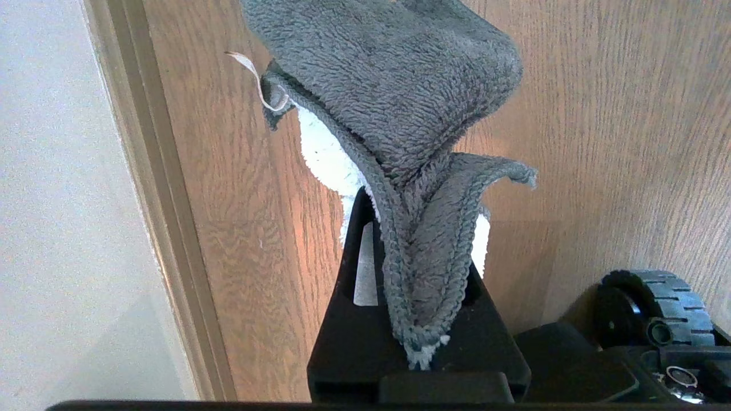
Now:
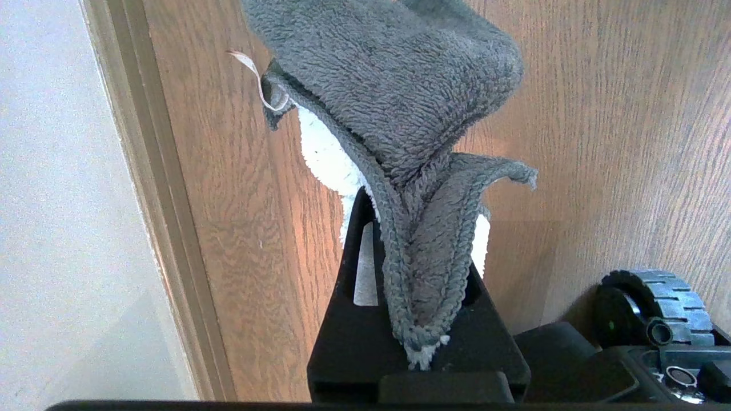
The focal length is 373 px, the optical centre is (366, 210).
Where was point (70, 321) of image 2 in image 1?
[70, 321]
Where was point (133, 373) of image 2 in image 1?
[134, 372]
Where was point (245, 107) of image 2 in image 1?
[245, 107]
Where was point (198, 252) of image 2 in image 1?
[198, 252]
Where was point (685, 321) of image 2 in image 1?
[685, 321]
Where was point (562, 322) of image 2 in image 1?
[562, 322]
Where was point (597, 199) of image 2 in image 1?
[597, 199]
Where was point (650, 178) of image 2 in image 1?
[651, 178]
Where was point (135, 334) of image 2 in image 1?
[135, 334]
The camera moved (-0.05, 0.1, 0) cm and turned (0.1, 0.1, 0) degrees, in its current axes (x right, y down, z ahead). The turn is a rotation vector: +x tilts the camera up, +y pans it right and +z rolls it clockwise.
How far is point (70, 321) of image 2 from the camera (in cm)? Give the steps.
Match in image 1: (70, 321)
Lens distortion: small
With the camera's turn undone = (70, 321) rotated by (-0.1, -0.1, 0) degrees = (69, 322)
Parallax in x = 69 − 70 = -1 px, too small to triangulate
Depth by eye ≈ 35.1 cm
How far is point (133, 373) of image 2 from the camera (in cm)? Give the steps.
Match in image 1: (134, 372)
Lens distortion: small
With the camera's turn undone = (134, 372) rotated by (-0.1, -0.1, 0) degrees = (133, 373)
Parallax in x = 133 − 133 = 0 px, too small to triangulate
Depth by eye ≈ 43.5 cm
